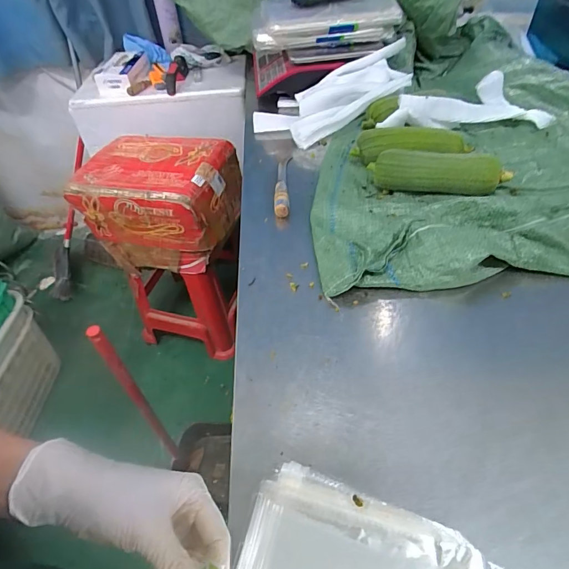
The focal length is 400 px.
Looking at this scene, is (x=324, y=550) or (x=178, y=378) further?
(x=178, y=378)

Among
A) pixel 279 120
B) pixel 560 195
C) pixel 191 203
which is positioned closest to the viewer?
pixel 560 195

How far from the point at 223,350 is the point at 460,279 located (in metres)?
1.024

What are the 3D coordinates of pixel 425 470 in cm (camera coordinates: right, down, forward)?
(13.6, 17.9, 38.2)

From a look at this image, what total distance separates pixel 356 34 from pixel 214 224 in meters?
0.577

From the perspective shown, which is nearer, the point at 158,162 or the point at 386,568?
the point at 386,568

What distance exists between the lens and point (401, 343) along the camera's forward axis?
485 millimetres

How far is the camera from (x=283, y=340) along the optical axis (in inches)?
19.57

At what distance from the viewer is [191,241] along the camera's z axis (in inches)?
42.55

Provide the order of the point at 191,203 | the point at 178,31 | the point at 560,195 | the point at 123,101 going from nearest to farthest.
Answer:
the point at 560,195
the point at 191,203
the point at 123,101
the point at 178,31

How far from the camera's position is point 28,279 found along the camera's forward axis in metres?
1.740

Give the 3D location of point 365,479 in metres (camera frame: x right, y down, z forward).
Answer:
(0.077, 0.187, 0.380)

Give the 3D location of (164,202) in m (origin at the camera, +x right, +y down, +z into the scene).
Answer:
(-0.303, -0.208, 1.007)

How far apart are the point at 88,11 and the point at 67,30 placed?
0.460 feet

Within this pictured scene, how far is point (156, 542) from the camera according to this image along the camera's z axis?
0.255 meters

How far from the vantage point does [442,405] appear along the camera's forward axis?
0.430 metres

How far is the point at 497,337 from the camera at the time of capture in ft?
1.599

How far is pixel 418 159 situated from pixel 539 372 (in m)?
0.359

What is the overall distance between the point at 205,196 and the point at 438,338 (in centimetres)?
76.7

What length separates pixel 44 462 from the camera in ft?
0.894

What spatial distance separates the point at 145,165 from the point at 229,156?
0.787 ft

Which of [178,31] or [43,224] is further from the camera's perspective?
[43,224]

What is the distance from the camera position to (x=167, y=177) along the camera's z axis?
3.450 ft
